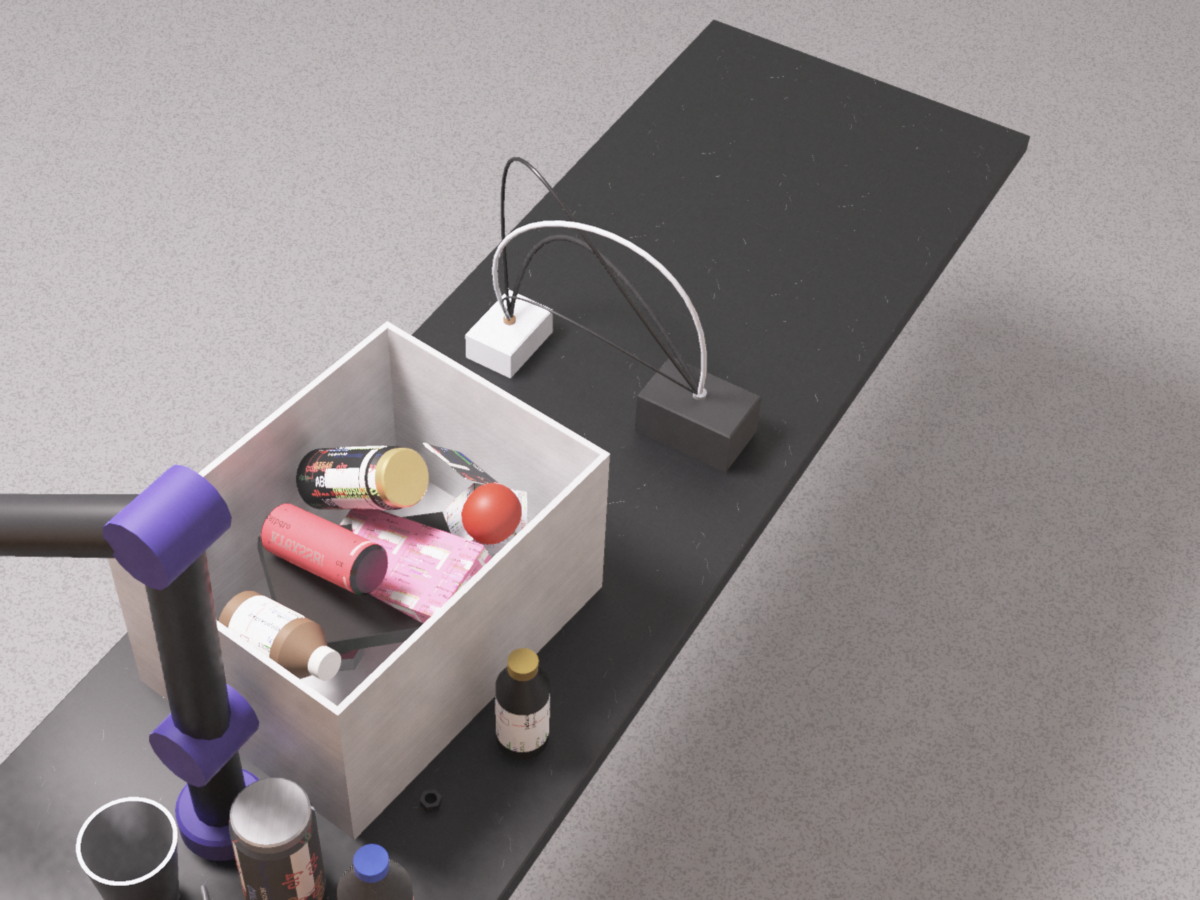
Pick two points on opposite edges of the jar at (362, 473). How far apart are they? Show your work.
Physical span ≈ 6.3 cm
Endpoints: (362, 447), (362, 509)
Span in the image = 509 − 447 = 62 px
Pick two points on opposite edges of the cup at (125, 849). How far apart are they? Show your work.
Physical span ≈ 9.3 cm
Endpoints: (77, 849), (177, 849)
Span in the image = 177 − 77 = 100 px
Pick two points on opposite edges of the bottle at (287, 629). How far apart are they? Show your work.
Physical span ≈ 4.9 cm
Endpoints: (268, 657), (299, 614)
Span in the image = √((299 − 268)² + (657 − 614)²) = 53 px
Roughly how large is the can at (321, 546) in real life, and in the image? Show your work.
Physical span ≈ 13.8 cm
Endpoints: (265, 520), (384, 577)
Span in the image = √((384 − 265)² + (577 − 520)²) = 132 px
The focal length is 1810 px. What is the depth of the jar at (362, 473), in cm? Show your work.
Depth = focal length × physical span / span in the image = 1810 × 6.3 / 62 = 183.9 cm
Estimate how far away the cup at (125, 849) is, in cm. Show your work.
Depth = focal length × physical span / span in the image = 1810 × 9.3 / 100 = 168.3 cm
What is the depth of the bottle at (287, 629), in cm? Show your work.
Depth = focal length × physical span / span in the image = 1810 × 4.9 / 53 = 167.3 cm
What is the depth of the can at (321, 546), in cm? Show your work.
Depth = focal length × physical span / span in the image = 1810 × 13.8 / 132 = 189.2 cm
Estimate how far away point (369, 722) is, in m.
1.672
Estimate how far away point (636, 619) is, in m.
1.964
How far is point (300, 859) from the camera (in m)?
1.639
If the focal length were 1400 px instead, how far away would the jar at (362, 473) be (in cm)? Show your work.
Depth = focal length × physical span / span in the image = 1400 × 6.3 / 62 = 142.3 cm
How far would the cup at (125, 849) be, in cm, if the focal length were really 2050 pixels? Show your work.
Depth = focal length × physical span / span in the image = 2050 × 9.3 / 100 = 190.7 cm
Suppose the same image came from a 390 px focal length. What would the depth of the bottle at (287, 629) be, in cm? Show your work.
Depth = focal length × physical span / span in the image = 390 × 4.9 / 53 = 36.1 cm
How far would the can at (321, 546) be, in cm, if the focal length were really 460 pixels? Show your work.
Depth = focal length × physical span / span in the image = 460 × 13.8 / 132 = 48.1 cm
